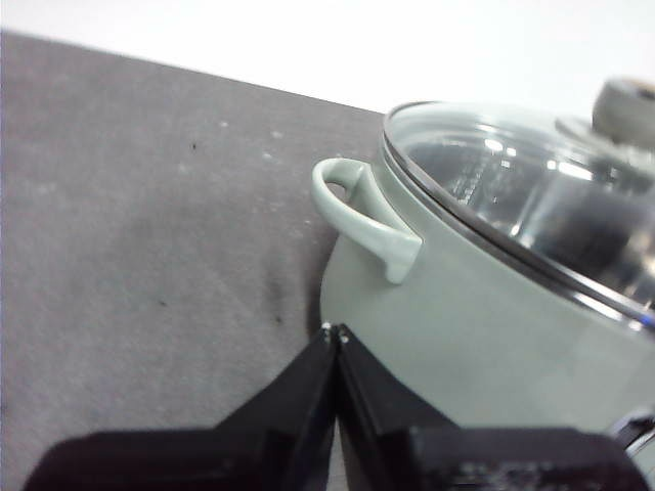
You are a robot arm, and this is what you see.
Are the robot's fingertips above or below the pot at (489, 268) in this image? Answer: In the image, the robot's fingertips are below the pot at (489, 268).
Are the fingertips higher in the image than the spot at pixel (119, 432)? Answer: Yes.
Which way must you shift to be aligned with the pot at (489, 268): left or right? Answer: I'd say right.
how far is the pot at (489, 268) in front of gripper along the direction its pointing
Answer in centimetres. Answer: About 4.4 centimetres, forward only.
